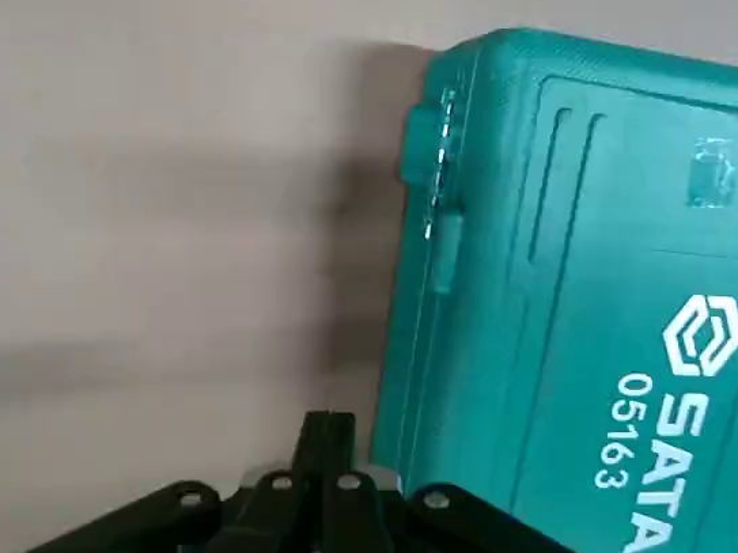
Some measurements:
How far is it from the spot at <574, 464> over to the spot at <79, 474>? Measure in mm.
About 216 millimeters apart.
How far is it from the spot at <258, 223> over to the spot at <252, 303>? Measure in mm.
About 39 millimeters apart.
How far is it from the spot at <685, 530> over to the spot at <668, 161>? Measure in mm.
About 158 millimeters apart.
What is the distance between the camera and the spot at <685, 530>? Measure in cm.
Looks like 22.8 centimeters.
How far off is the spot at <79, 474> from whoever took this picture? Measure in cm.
23.8 centimeters.
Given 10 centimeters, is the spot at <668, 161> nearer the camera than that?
No
